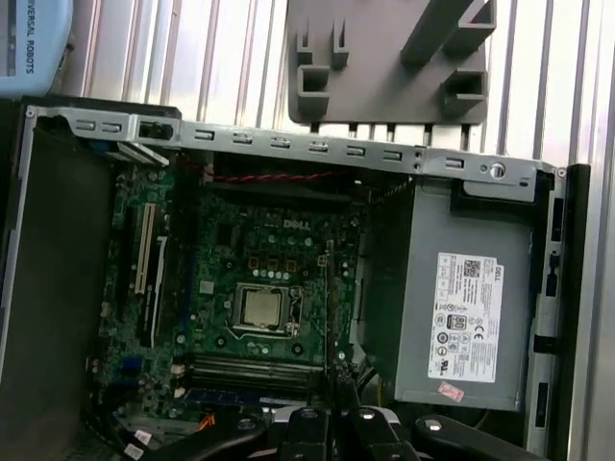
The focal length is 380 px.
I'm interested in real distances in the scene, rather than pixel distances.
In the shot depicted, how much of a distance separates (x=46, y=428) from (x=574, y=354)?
38.0 centimetres

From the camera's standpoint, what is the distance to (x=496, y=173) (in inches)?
8.98

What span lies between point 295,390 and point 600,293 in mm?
334

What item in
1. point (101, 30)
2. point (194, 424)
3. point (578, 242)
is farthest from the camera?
point (101, 30)

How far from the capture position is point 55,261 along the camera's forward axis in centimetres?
27.5

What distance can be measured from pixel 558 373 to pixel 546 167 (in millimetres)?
124

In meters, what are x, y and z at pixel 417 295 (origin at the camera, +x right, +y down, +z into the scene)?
(0.069, 0.037, 0.237)

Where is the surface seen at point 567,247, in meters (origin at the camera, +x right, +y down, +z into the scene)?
(0.159, 0.007, 0.229)

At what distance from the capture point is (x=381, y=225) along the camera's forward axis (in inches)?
12.90

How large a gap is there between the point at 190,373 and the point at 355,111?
12.05 inches

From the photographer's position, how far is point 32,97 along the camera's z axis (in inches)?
9.19

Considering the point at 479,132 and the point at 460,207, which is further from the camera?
the point at 479,132

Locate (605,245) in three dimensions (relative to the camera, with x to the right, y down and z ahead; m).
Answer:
(0.318, 0.010, 0.399)

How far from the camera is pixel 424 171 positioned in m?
0.226

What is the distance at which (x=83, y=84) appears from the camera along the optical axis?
15.32 inches

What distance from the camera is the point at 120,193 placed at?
0.372 meters

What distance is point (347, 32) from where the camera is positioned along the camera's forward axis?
1.290ft

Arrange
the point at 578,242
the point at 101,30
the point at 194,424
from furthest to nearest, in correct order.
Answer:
the point at 101,30 → the point at 194,424 → the point at 578,242

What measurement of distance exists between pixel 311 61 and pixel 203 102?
0.391 ft

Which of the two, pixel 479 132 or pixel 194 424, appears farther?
pixel 479 132

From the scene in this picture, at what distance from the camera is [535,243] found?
236 millimetres

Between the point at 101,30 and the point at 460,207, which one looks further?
the point at 101,30

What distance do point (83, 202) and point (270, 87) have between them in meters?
0.211
